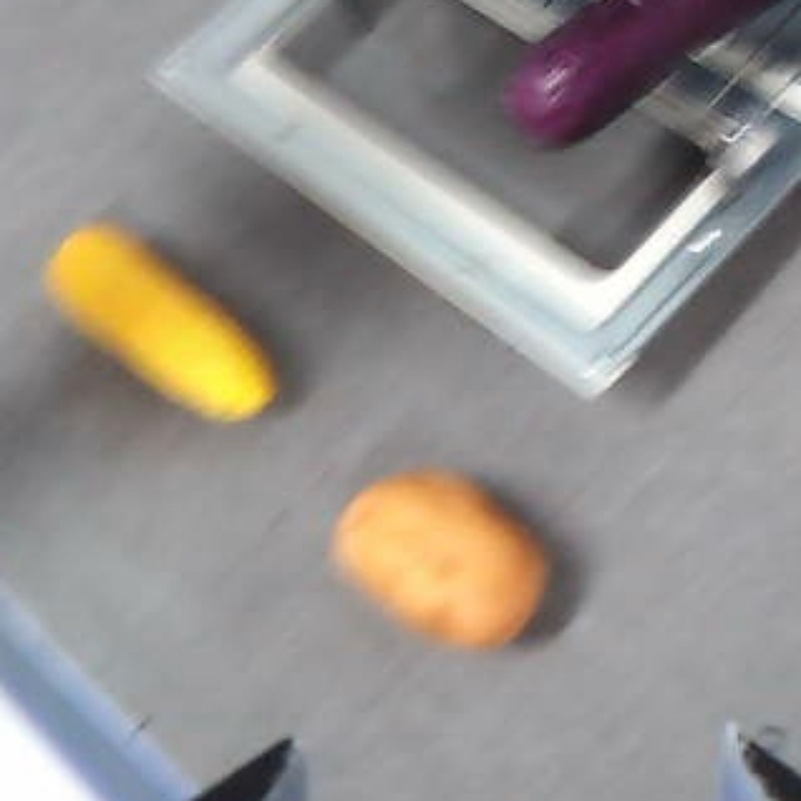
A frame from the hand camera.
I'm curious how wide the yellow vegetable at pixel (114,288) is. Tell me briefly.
4.9cm or so.
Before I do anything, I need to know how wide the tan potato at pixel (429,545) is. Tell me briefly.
Somewhere near 6.1cm.
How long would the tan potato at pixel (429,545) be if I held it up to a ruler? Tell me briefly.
I'd say 8.7cm.
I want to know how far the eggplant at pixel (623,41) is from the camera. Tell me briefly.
Looks like 43.9cm.
